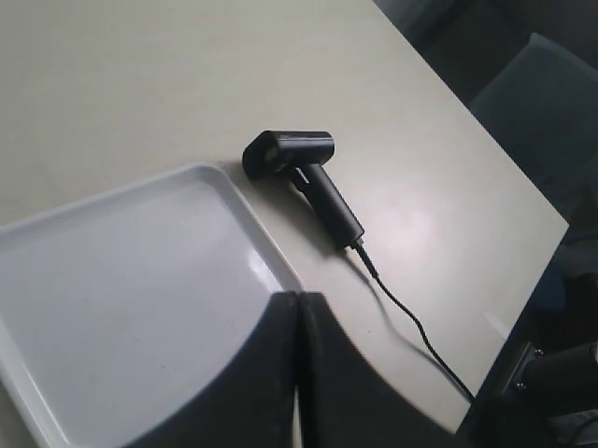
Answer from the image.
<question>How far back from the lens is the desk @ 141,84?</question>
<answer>Somewhere near 53.2 centimetres.</answer>
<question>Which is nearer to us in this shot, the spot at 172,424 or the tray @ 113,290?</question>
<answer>It's the spot at 172,424.</answer>
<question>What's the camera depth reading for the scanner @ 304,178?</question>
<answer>That's 54.3 centimetres.</answer>
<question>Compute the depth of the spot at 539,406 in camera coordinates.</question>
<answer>It's about 55.5 centimetres away.</answer>
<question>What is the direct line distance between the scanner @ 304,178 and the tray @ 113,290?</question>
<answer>About 24.6 centimetres apart.</answer>
